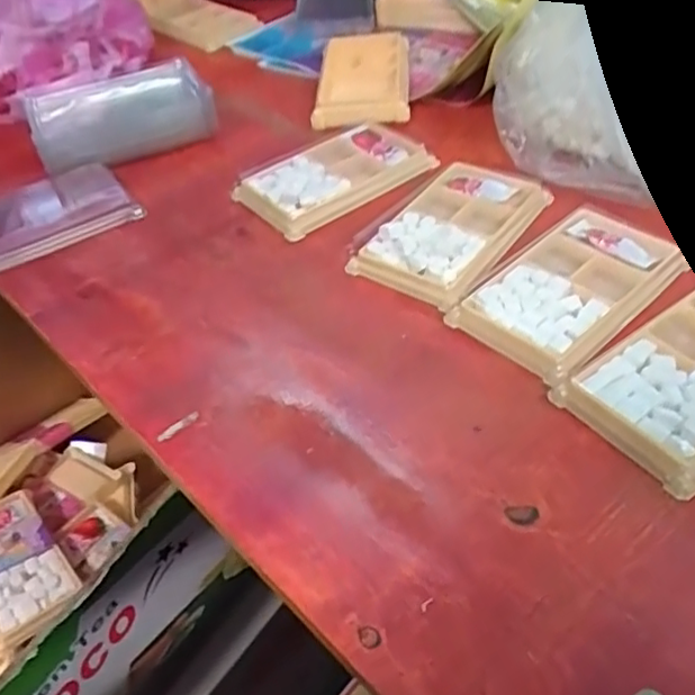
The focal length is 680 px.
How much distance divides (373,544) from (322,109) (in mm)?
407

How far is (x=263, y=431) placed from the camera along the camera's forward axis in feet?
1.152

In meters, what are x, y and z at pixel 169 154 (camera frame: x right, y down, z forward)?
(-0.147, -0.159, 0.563)

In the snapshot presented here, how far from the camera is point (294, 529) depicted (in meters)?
0.309

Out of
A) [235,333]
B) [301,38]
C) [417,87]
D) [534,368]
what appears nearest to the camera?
[534,368]

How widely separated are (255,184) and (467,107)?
0.676 feet

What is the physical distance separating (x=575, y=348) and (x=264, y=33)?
546mm

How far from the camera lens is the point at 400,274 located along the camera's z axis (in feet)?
1.395

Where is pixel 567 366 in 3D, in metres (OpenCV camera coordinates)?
(0.115, 0.010, 0.359)

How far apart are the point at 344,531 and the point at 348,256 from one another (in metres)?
0.197

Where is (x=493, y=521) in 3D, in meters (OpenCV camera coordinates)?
(0.065, 0.078, 0.307)

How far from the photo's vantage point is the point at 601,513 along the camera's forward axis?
306 millimetres

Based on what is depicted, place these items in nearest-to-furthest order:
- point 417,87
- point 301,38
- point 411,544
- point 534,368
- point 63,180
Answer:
point 411,544 < point 534,368 < point 63,180 < point 417,87 < point 301,38

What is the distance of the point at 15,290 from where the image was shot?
44.4 cm

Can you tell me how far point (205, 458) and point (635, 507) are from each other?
0.673ft

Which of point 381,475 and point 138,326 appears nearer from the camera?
point 381,475

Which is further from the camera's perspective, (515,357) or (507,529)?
(515,357)

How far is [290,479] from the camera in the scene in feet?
1.077

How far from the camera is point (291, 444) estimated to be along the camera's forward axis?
343 mm

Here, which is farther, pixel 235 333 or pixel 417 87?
pixel 417 87

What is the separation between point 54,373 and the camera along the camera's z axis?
75.7cm

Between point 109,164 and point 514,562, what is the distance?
437 mm

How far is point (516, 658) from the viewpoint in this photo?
0.854 feet
